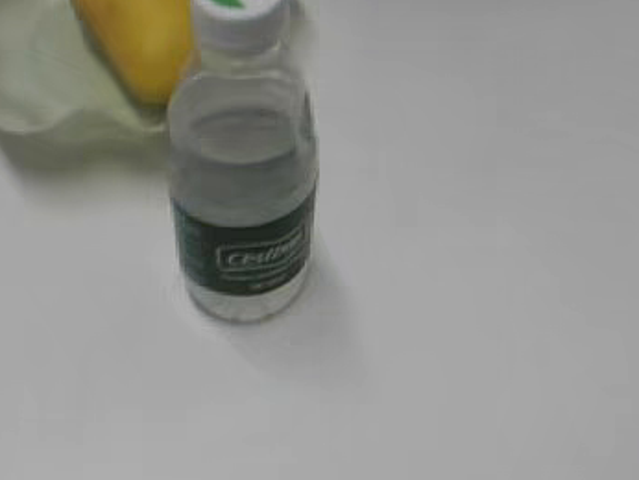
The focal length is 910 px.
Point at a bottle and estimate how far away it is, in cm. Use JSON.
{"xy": [244, 163], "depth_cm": 33.6}
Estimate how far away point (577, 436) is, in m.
0.402
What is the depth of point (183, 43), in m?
0.457
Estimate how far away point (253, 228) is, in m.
0.363
